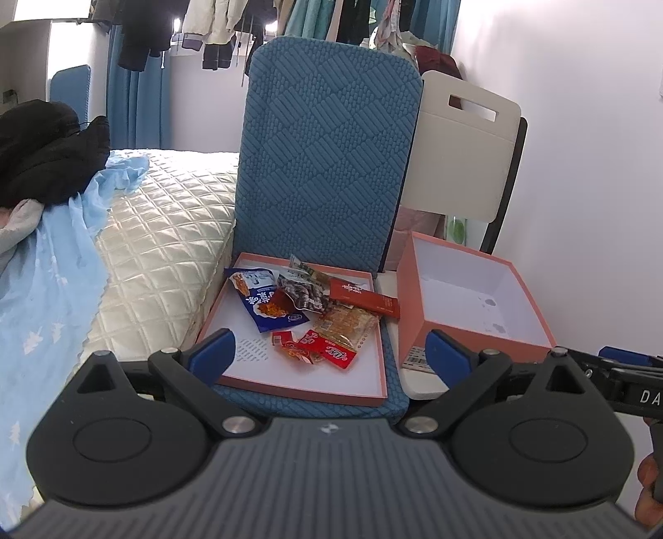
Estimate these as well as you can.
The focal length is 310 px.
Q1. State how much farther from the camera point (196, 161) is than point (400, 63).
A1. Point (196, 161) sits deeper in the scene than point (400, 63), by 30 cm.

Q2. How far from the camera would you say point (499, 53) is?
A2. From where the picture was taken, point (499, 53) is about 98 cm away.

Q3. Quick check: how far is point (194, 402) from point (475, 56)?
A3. The direct distance between point (194, 402) and point (475, 56) works out to 170 cm.

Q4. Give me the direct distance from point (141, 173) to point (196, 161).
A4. The actual distance between point (141, 173) and point (196, 161) is close to 18 cm.

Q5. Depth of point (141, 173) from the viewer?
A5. Point (141, 173) sits 71 cm from the camera.

